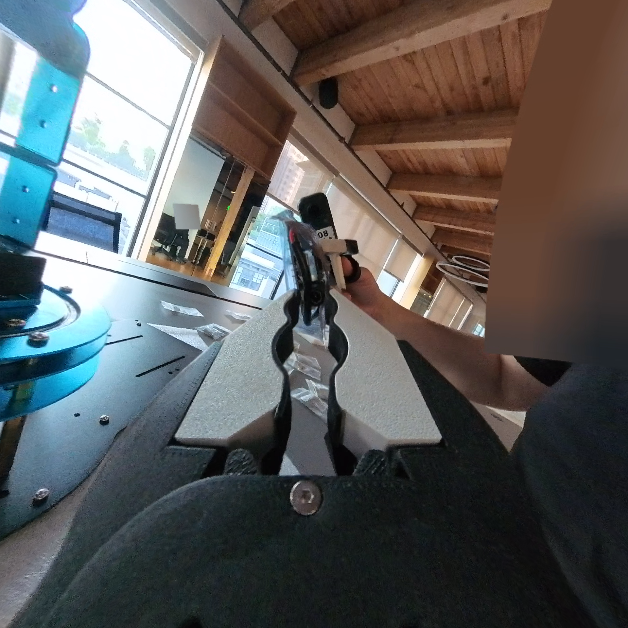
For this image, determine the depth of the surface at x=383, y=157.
approx. 4507 millimetres

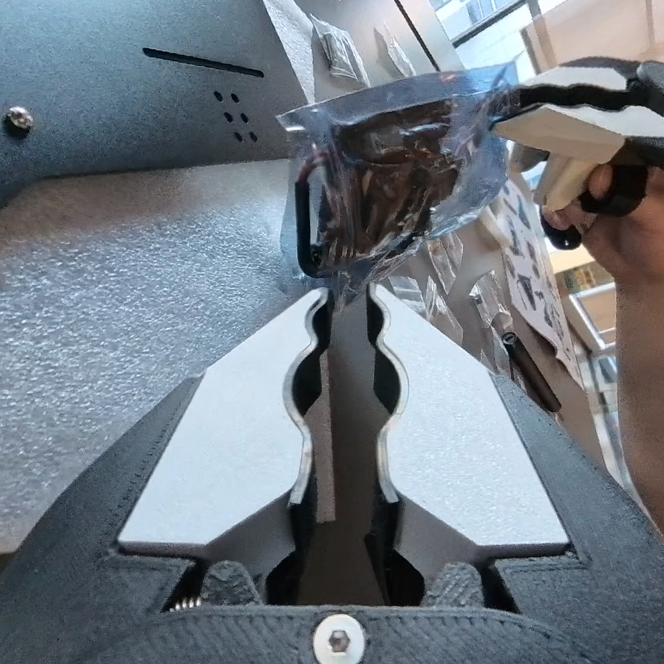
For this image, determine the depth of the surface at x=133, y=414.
approx. 120 millimetres

